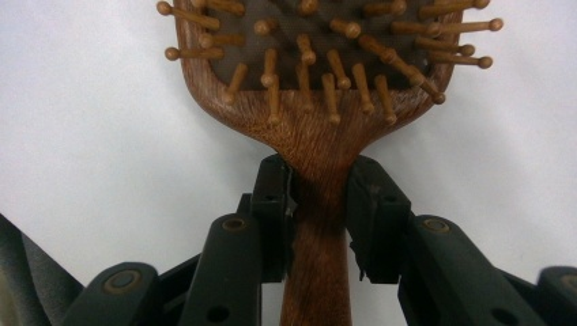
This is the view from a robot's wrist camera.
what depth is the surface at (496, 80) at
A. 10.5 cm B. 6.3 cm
A.
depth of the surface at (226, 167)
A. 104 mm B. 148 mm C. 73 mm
A.
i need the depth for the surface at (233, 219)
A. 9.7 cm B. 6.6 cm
B.
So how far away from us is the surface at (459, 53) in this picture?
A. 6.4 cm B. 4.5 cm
A.
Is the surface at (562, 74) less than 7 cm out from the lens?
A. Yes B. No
B.
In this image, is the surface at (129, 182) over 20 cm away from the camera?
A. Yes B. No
B.
